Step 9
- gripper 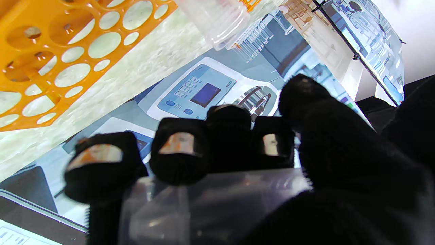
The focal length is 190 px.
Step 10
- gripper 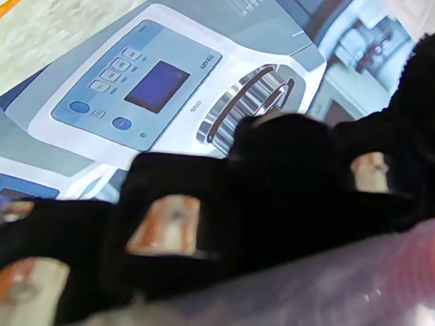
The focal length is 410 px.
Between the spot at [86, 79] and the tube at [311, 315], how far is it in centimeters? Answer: ~70.0 cm
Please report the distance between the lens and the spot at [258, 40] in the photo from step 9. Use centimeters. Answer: ~112.3 cm
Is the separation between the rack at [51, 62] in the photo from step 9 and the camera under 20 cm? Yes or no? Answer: yes
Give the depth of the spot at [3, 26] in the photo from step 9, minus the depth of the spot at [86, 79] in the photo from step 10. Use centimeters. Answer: -61.6 cm
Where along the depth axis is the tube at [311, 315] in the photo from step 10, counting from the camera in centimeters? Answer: ~6.5 cm
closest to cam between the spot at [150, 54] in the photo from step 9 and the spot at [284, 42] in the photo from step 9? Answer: the spot at [150, 54] in the photo from step 9
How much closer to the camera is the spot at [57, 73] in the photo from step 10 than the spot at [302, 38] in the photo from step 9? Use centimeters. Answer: 44.5 cm
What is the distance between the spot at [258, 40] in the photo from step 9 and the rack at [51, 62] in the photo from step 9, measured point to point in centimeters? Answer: ~115.6 cm
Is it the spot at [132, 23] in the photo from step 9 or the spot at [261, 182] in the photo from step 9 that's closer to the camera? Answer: the spot at [261, 182] in the photo from step 9
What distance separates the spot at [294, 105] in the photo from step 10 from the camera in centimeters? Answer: ~95.7 cm
